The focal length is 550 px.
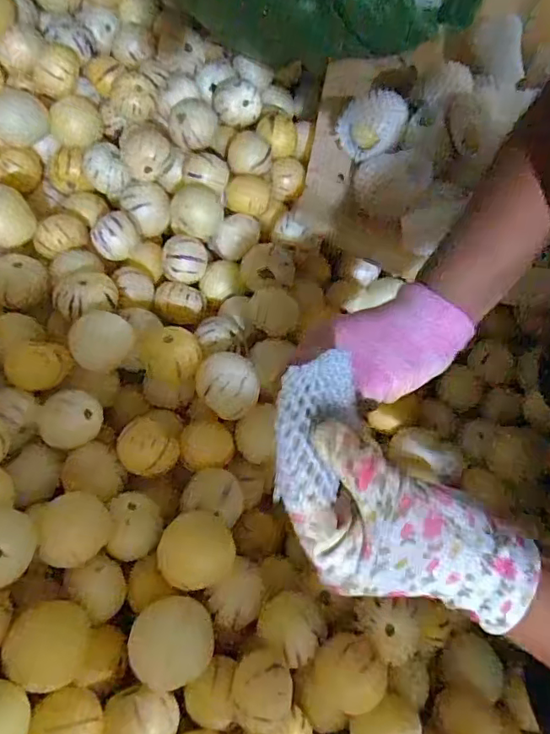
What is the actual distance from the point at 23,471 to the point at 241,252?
0.28m

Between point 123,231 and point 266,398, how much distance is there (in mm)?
204

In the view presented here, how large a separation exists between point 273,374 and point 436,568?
0.25m

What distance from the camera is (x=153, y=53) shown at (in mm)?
592

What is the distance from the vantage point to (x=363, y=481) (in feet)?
0.89

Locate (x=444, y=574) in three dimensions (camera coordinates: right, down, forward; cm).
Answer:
(8.4, 10.1, 27.3)

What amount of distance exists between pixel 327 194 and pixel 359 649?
41.9 centimetres

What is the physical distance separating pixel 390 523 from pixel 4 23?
583 millimetres

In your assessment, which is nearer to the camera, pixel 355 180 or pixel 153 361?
pixel 153 361

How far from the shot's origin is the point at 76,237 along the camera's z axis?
520mm

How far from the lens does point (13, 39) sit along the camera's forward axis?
0.54m

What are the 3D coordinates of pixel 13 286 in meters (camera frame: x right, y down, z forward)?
(-0.227, -0.072, 0.490)

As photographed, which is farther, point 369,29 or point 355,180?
point 355,180

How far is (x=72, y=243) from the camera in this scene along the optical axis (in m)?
0.52

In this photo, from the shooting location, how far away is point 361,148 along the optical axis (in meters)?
0.55

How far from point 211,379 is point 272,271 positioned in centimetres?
14.0

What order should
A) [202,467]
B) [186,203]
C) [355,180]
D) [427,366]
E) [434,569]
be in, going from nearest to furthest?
[434,569] → [427,366] → [202,467] → [186,203] → [355,180]

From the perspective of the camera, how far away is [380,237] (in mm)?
522

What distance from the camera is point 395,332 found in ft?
1.15

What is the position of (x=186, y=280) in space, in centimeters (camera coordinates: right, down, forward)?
(-8.4, -8.5, 53.2)

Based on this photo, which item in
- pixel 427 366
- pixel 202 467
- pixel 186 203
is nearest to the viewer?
pixel 427 366

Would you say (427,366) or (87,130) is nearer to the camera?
(427,366)

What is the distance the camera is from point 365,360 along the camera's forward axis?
1.138 feet
